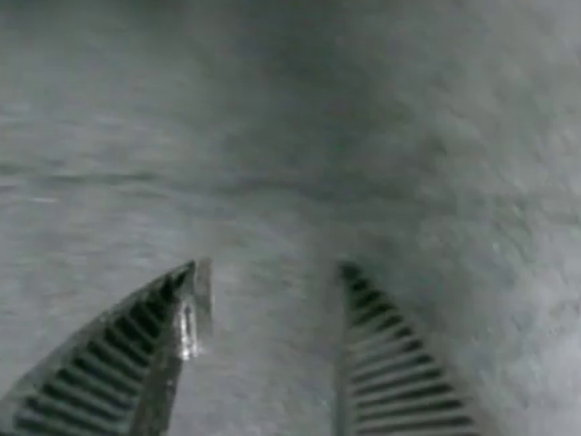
Q: What's the depth to pixel <126, 118>? A rough figure will do.
A: About 19 cm
Q: Compared with pixel <518, 274>, is pixel <281, 51> farther from the camera?
A: No
Q: For this image, determine the depth of pixel <277, 224>. A rough figure will do.
A: About 20 cm
Q: Say how far pixel <126, 118> is from pixel <114, 197>. A rough figure will do.
A: About 3 cm
Q: Could you check if pixel <265, 229> is closer to the camera than 28 cm?
A: Yes
